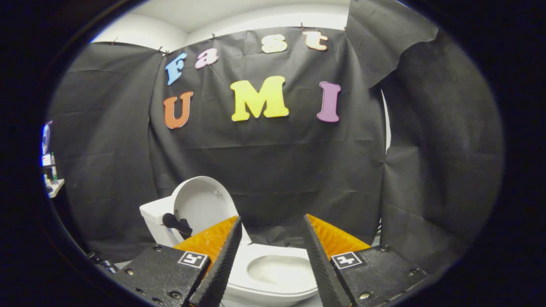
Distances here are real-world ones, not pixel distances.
<question>How far do you reckon point 150,157 is from point 194,257? Reply in plain English.</question>
<answer>The distance of point 150,157 from point 194,257 is about 1611 mm.</answer>
<question>Need to know the nearer one: point 150,157 or point 385,115. Reply in plain English.</question>
<answer>Comparing point 150,157 with point 385,115, the nearer to the camera is point 385,115.</answer>
<question>What's the camera's distance to point 317,154? Reply in plain English.</question>
<answer>Seen from the camera, point 317,154 lies at a depth of 1026 mm.</answer>
<question>How far is point 401,188 located from point 385,115? Reply in plain English.</question>
<answer>The Euclidean distance from point 401,188 to point 385,115 measures 509 mm.</answer>
<question>Checking: how far is point 356,64 from point 317,154? Reply in plain English.</question>
<answer>As the crow flies, point 356,64 to point 317,154 is 841 mm.</answer>
<question>Find the depth of point 401,188. Reply in plain English.</question>
<answer>The z-distance from the camera to point 401,188 is 580 mm.</answer>
<question>What distance separates point 194,257 from the camera? Reply in plain English.</question>
<answer>From where the picture was taken, point 194,257 is about 64 mm away.</answer>
<question>At what distance from the camera does point 356,64 appear? Reply in plain English.</question>
<answer>Judging by eye, point 356,64 is 817 mm from the camera.</answer>
